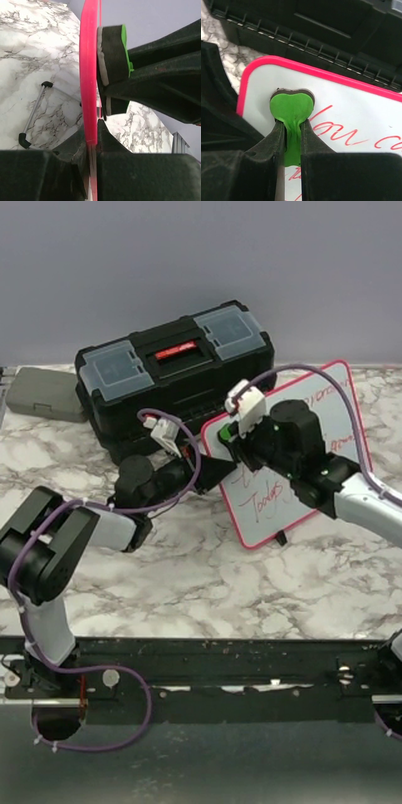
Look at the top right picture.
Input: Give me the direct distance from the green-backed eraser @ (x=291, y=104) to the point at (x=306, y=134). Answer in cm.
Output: Roughly 2.8 cm.
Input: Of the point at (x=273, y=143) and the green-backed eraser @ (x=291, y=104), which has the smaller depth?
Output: The point at (x=273, y=143).
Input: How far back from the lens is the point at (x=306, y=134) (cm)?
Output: Roughly 10.9 cm.
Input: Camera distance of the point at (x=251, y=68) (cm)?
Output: Roughly 13.0 cm.
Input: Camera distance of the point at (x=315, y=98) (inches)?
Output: Roughly 5.6 in.
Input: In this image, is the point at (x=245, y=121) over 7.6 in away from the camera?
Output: Nope.
